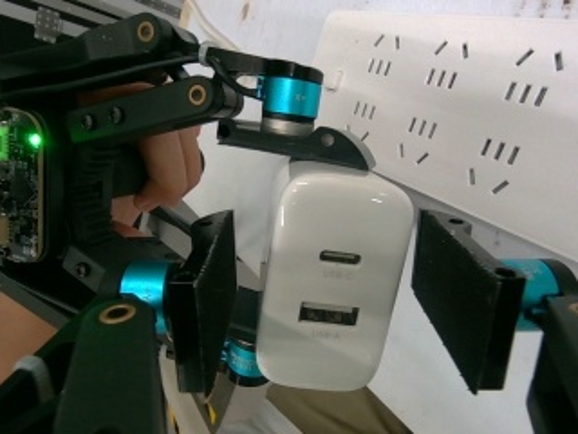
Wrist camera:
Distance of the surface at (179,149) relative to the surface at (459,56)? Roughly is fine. About 14cm.
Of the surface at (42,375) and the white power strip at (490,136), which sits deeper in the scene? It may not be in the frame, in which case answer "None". The white power strip at (490,136).
